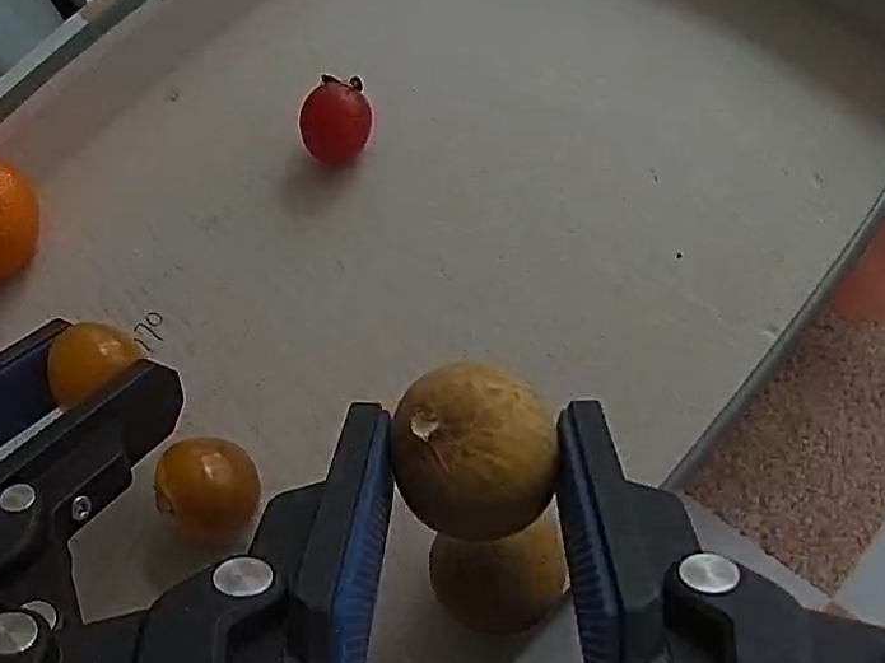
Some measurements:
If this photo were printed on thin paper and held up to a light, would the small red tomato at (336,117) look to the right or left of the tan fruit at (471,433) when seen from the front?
left
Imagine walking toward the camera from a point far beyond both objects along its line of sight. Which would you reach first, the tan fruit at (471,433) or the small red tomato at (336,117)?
the small red tomato
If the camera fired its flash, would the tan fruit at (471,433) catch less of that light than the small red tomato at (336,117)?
no
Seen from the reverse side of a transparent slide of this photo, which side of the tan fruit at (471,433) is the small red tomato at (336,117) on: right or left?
right
